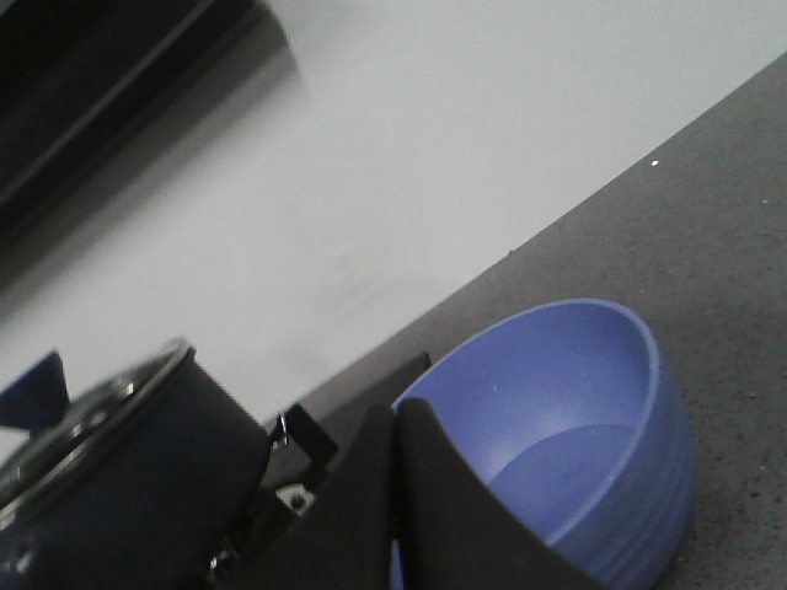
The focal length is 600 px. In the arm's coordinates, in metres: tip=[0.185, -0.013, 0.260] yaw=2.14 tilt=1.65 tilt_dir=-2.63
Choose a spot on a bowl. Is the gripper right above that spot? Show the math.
Bowl: pixel (558, 405)
Spot straight below the gripper: below the image
Offset right in the image ~ 0.014 m
Offset up in the image ~ 0.168 m
Image right, in the arm's axes = (cos(yaw), sin(yaw)) = (cos(2.14), sin(2.14)) = (-0.539, 0.842)
Image up, in the arm's axes = (-sin(yaw), cos(yaw)) = (-0.842, -0.539)
Move = offset right * image right + offset up * image up = 0.014 * (-0.539, 0.842) + 0.168 * (-0.842, -0.539) = (-0.149, -0.079) m
New position = tip + move = (0.185, -0.013) + (-0.149, -0.079) = (0.036, -0.092) m
Distance to move = sqrt((-0.149)**2 + (-0.079)**2) = 0.169 m
Lined up (within 0.02 m)? 0.169 >= 0.02, so no
